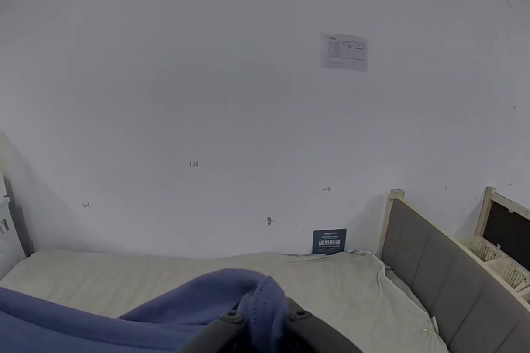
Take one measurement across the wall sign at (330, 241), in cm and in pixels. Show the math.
Real size ~ 17.5 cm
Edges: (312, 241), (345, 241)
Size in pixels = 345 - 312 = 33 px
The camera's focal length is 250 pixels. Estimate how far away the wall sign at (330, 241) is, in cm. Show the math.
Depth = focal length * real size / size in pixels = 250 * 17.5 / 33 = 132.6 cm
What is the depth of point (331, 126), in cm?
105.6
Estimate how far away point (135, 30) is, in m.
0.849
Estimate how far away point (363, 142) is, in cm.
108.6
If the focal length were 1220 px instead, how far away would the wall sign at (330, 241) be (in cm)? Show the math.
Depth = focal length * real size / size in pixels = 1220 * 17.5 / 33 = 647.0 cm
